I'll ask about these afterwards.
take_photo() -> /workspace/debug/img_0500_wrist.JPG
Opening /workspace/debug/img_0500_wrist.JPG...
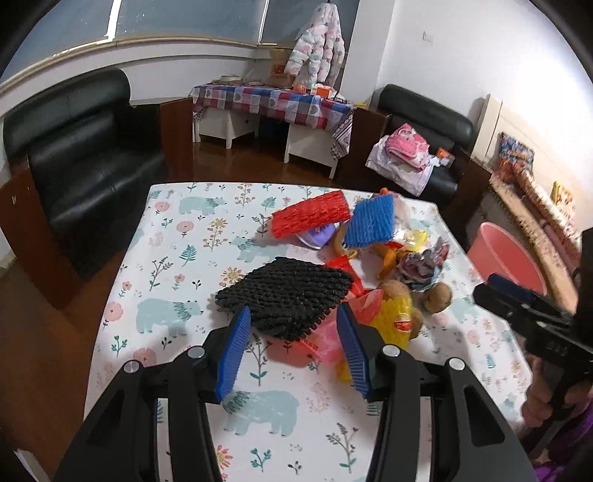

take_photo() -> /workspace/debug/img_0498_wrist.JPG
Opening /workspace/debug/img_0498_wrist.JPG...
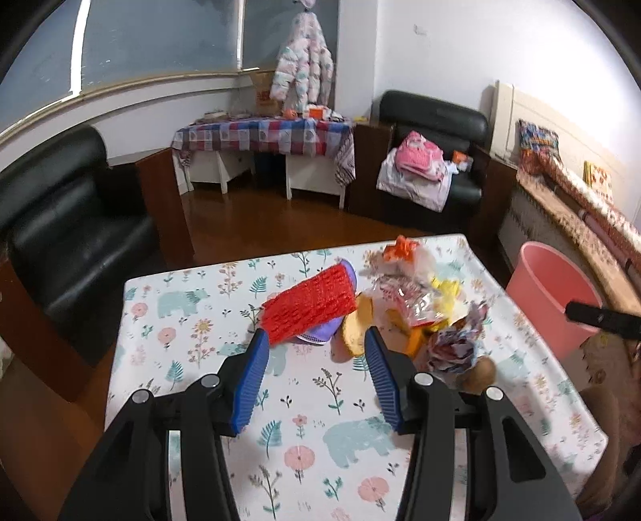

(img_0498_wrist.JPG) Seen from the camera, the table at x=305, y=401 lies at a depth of 18.9 cm.
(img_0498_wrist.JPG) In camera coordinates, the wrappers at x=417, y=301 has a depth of 21.4 cm.
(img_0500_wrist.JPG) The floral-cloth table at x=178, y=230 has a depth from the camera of 25.9 cm.
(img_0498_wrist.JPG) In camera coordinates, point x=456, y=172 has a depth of 115.1 cm.
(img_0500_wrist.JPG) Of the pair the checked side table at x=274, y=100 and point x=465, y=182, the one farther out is the checked side table at x=274, y=100.
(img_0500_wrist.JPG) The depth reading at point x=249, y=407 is 14.1 cm.
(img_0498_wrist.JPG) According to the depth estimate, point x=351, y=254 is 32.7 cm from the camera.
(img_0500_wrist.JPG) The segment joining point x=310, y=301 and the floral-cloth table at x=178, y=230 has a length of 19.4 cm.
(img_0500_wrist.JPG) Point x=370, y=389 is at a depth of 6.3 cm.
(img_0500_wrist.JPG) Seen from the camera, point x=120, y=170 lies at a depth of 64.9 cm.
